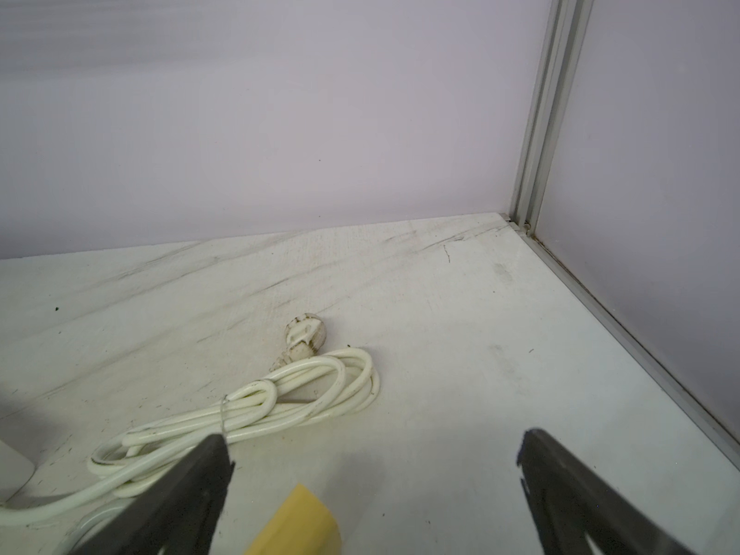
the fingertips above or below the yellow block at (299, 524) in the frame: above
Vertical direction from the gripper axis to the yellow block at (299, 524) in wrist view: down
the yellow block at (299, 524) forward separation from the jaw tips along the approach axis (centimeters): 1.7
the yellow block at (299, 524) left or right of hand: left
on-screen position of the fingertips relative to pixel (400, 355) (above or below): below
